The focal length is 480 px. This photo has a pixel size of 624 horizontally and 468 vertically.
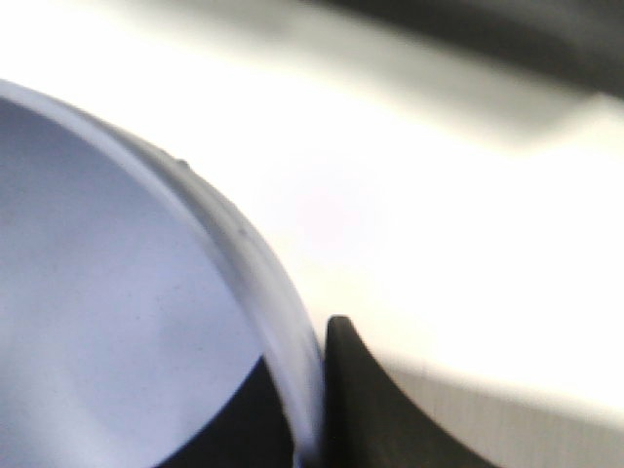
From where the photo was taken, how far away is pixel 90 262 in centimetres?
15.1

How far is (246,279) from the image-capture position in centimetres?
9.0

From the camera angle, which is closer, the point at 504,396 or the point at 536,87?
the point at 536,87

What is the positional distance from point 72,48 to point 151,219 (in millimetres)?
188

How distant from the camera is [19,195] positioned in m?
0.141

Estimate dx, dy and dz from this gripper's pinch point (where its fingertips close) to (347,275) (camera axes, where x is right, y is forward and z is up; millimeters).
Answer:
(25, 268, -10)

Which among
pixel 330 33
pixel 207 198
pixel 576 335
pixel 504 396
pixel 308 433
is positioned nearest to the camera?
pixel 308 433

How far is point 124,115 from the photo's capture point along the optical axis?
0.301m

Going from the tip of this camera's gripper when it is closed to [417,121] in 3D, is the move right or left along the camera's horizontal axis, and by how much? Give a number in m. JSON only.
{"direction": "right", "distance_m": 0.060}

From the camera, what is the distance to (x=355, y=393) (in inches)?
3.16

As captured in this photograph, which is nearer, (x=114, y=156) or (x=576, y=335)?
(x=114, y=156)

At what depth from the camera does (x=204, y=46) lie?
26.4cm

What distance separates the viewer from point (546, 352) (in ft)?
1.424

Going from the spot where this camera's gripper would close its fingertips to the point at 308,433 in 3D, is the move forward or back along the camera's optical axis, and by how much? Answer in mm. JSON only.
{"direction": "back", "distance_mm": 36}

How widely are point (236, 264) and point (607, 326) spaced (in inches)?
16.09

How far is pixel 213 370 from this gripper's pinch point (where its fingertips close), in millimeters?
45

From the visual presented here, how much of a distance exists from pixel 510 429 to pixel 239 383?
1.205ft

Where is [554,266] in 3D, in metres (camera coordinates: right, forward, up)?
(0.175, 0.354, -0.031)

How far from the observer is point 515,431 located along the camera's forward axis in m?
0.425

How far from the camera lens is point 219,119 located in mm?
295

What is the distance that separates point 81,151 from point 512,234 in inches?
11.34

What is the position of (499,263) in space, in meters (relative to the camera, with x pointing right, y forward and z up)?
(0.137, 0.357, -0.030)

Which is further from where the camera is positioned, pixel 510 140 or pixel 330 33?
pixel 510 140

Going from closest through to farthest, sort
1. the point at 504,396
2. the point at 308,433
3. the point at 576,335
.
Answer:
the point at 308,433 < the point at 576,335 < the point at 504,396

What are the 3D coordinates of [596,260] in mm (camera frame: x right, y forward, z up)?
(201, 346, -26)

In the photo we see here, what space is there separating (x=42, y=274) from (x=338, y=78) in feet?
0.595
